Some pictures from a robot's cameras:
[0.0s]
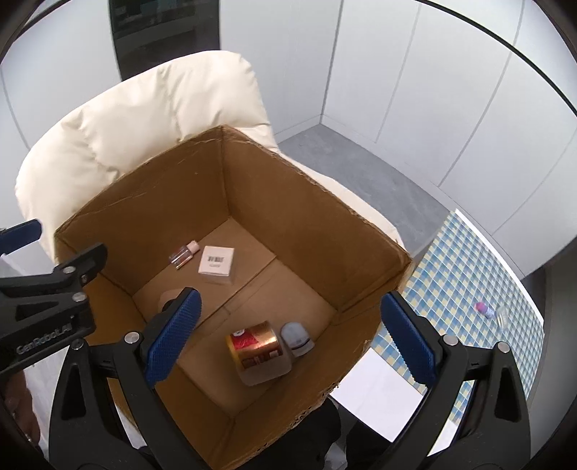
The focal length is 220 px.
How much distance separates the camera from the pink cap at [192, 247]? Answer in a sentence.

It's 39.7 cm away.

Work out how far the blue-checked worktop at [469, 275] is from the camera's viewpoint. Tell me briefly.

About 38.8 cm from the camera.

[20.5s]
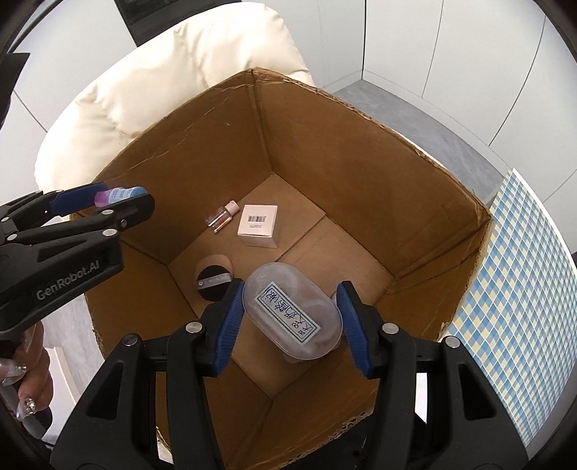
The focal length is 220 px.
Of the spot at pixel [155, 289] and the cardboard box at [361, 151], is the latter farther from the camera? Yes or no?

No

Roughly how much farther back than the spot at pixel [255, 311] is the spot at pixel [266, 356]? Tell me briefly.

Around 18.6 cm deeper.

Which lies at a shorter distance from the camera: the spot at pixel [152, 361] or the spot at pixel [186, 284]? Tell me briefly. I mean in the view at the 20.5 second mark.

Should be the spot at pixel [152, 361].

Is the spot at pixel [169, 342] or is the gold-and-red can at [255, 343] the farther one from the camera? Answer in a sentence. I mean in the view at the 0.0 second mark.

The gold-and-red can at [255, 343] is the farther one.

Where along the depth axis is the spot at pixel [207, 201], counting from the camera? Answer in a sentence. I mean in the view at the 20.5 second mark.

The spot at pixel [207, 201] sits about 34.2 cm away.

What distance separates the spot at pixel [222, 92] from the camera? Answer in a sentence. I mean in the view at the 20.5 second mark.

It's about 22.5 cm away.

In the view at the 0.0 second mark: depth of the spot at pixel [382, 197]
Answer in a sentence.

That's 110.6 cm.

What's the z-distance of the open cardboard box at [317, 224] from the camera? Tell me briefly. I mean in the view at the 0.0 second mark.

Roughly 27.8 cm.

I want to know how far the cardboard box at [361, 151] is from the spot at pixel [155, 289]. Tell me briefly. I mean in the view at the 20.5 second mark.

Roughly 30.7 cm.

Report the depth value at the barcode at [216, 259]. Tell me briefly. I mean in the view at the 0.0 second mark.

Close to 35.8 cm.

